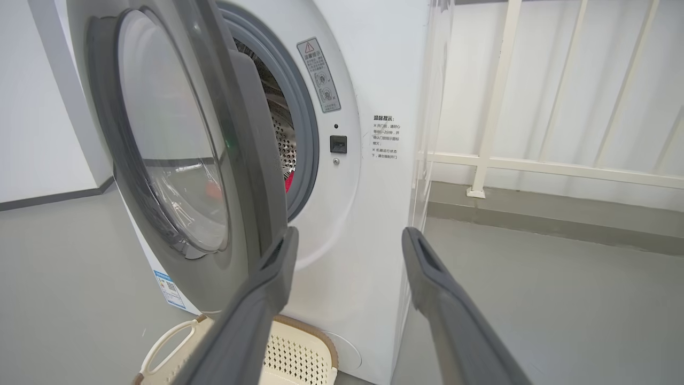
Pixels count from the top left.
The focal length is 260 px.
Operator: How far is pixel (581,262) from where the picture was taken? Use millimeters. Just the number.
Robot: 844
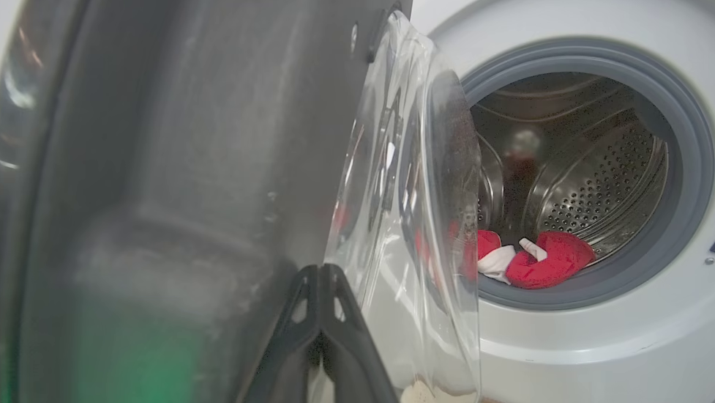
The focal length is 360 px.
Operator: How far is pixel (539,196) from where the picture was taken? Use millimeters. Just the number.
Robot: 790
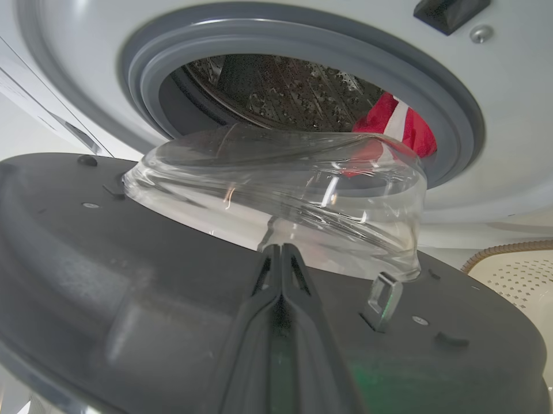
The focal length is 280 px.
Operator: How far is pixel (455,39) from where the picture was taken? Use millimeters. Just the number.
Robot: 137
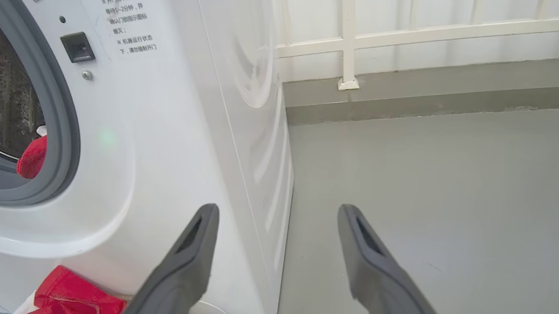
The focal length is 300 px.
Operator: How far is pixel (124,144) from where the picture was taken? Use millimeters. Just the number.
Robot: 289
